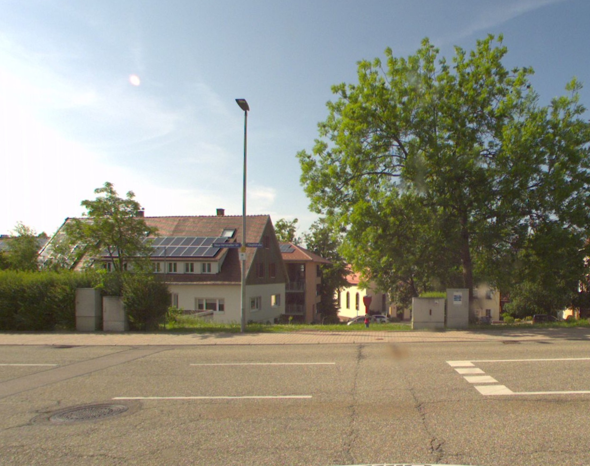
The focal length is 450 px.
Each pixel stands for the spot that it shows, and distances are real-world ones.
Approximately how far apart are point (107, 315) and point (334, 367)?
35.6 feet

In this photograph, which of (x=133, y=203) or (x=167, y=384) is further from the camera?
(x=133, y=203)

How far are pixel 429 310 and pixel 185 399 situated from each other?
34.5 feet

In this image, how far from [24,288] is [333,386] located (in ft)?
48.1

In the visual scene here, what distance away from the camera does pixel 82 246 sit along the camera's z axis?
18781mm

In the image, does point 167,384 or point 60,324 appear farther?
point 60,324

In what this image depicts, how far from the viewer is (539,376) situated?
23.1 ft

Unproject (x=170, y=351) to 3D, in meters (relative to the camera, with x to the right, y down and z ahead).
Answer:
(-3.14, 3.11, 12.52)

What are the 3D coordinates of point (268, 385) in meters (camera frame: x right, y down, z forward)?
(-0.40, 2.47, 7.44)

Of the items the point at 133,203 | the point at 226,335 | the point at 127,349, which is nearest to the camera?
the point at 127,349

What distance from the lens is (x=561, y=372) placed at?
24.0 feet

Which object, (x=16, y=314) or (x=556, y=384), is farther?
(x=16, y=314)

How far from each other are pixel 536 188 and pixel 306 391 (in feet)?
37.8

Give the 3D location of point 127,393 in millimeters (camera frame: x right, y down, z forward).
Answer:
(-2562, 2525, 7609)

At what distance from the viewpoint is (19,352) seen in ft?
45.3

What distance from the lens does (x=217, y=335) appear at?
51.1 ft

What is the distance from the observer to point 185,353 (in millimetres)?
12147

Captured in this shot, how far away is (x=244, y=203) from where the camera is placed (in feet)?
53.4

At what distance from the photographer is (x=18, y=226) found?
30.0 meters

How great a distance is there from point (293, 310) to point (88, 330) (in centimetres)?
5331

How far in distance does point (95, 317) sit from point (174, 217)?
104 ft

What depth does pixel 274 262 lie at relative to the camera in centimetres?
4696

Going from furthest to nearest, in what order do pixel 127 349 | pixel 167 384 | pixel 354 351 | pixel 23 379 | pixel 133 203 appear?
pixel 133 203
pixel 127 349
pixel 354 351
pixel 23 379
pixel 167 384
